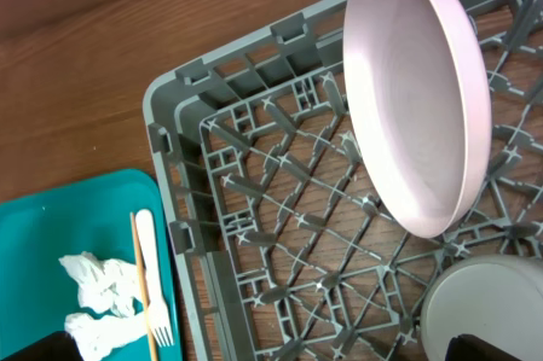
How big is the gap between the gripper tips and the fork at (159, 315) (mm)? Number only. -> 371
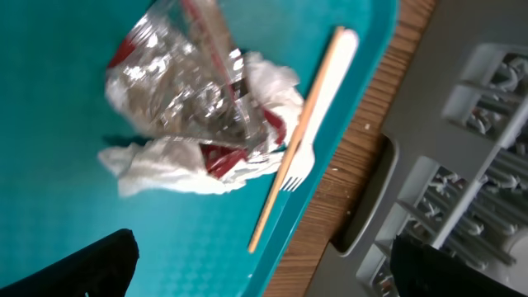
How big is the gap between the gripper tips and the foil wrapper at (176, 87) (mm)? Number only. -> 121
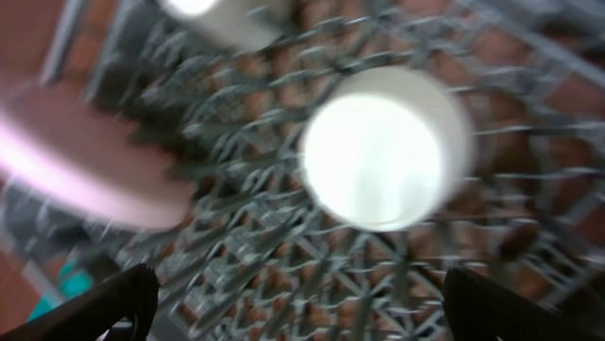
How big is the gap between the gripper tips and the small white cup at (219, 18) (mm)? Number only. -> 201
